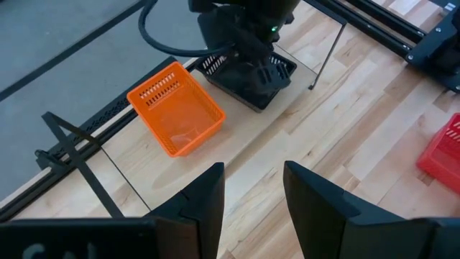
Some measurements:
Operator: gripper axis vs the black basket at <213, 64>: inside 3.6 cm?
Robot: No
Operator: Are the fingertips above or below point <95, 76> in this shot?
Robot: Below
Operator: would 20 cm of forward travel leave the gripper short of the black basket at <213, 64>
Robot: Yes
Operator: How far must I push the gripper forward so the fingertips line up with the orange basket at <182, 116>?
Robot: Approx. 35.3 cm
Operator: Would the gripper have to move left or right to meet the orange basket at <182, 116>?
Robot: Left
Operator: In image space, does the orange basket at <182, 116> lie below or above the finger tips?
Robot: Above
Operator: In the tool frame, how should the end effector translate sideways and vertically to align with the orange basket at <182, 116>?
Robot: Left 11.0 cm / down 7.4 cm
